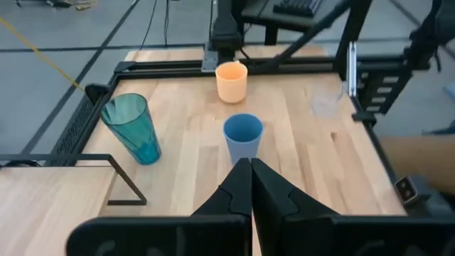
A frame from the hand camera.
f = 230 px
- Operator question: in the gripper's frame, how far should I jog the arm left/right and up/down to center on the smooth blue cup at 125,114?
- Left: 22.7 cm / down: 7.7 cm.
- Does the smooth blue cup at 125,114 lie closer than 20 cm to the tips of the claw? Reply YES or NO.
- NO.
